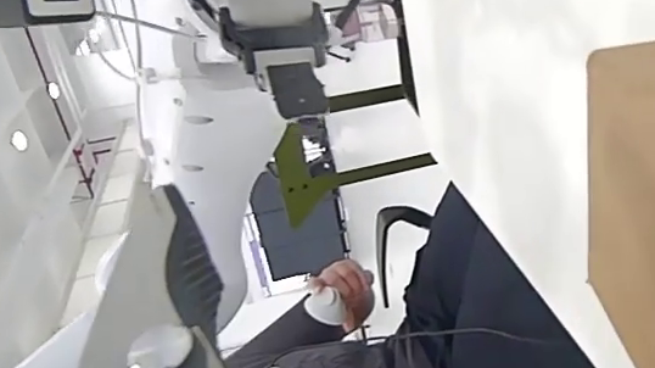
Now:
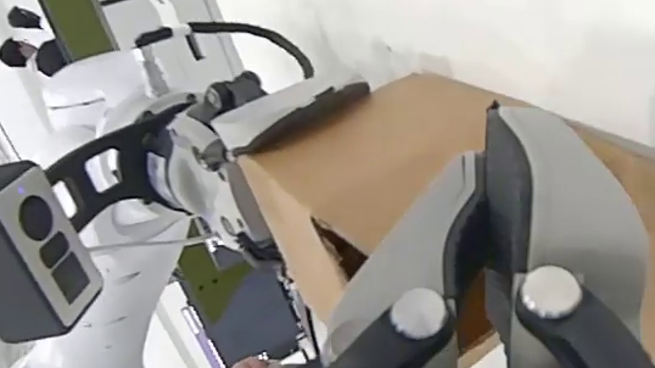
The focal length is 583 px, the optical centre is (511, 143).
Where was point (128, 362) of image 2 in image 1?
[244, 233]
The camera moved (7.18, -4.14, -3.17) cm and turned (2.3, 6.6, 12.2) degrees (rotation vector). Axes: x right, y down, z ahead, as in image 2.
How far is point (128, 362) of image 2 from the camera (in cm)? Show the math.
Same point in image 1: (244, 233)
Lens distortion: too large to triangulate
Estimated depth ~ 46.0 cm
